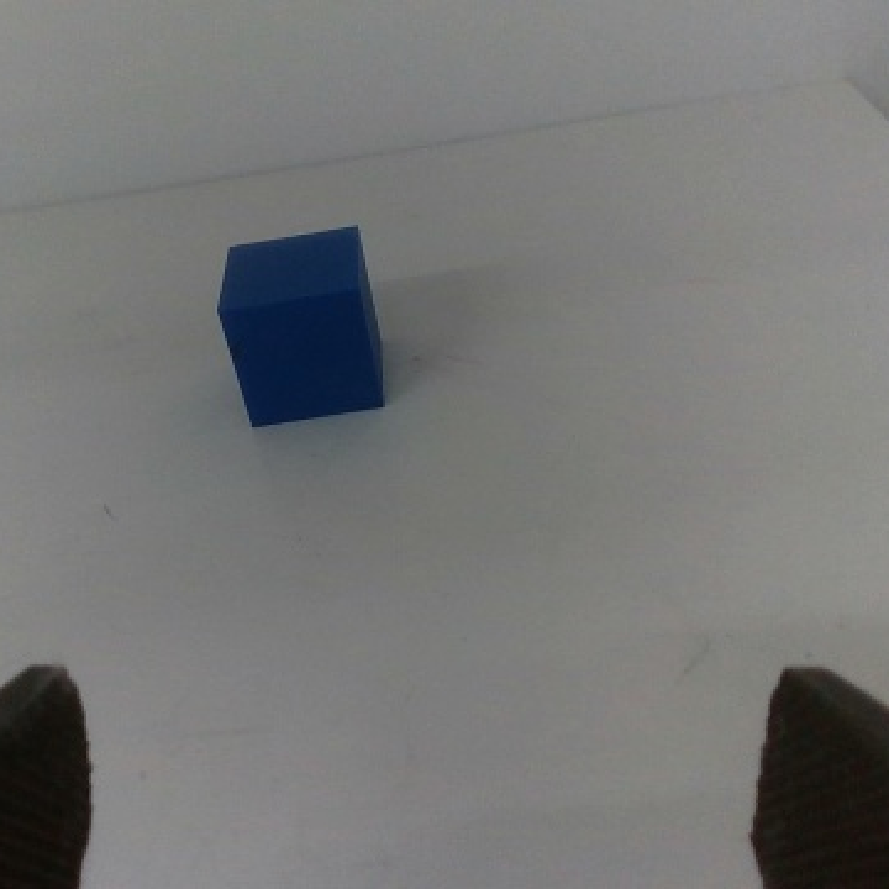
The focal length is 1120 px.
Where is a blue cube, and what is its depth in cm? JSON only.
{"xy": [300, 322], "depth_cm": 39.6}
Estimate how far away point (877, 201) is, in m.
0.484
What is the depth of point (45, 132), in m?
0.632
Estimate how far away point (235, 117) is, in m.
0.623
